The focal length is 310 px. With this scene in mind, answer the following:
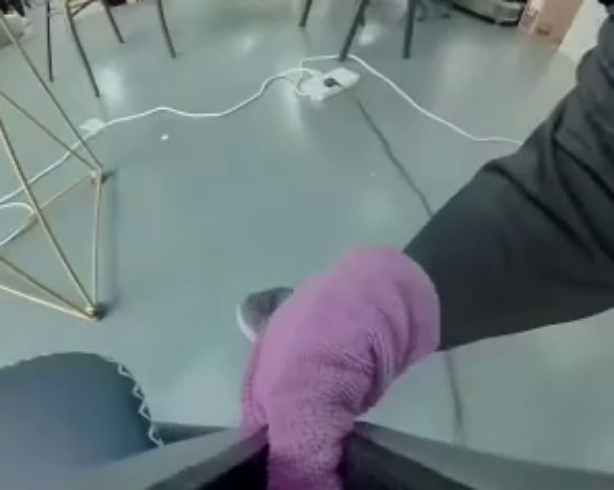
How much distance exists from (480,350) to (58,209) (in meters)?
1.05

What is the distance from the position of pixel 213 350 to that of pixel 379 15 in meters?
2.02

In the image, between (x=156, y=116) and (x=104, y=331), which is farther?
(x=156, y=116)

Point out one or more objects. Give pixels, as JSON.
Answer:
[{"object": "cloth", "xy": [325, 410]}]

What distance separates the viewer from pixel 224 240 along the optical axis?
0.66 meters

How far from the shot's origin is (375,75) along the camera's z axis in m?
1.15

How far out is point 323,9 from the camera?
1634mm

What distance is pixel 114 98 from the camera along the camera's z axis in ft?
3.21

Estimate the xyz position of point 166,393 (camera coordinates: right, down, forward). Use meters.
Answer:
(-0.243, 0.255, 0.474)

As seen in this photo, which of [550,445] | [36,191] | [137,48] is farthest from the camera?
[137,48]

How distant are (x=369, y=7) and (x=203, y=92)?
56.61 inches

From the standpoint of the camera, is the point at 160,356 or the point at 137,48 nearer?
the point at 160,356

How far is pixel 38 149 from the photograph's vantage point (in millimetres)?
815

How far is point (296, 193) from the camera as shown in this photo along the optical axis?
754 mm

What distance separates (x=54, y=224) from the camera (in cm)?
65.7

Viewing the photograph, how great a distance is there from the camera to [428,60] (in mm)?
1308

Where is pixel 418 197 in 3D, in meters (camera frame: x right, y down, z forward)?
(0.287, -0.125, 0.784)

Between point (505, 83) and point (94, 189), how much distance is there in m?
1.72
